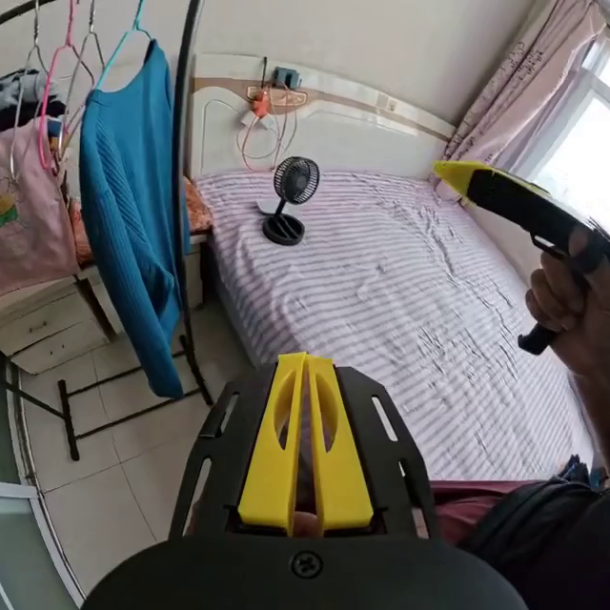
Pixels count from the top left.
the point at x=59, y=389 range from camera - 1287mm
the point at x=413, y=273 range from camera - 1620mm
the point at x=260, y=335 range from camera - 1212mm
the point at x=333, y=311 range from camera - 1238mm
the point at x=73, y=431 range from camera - 1159mm
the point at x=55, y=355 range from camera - 1362mm
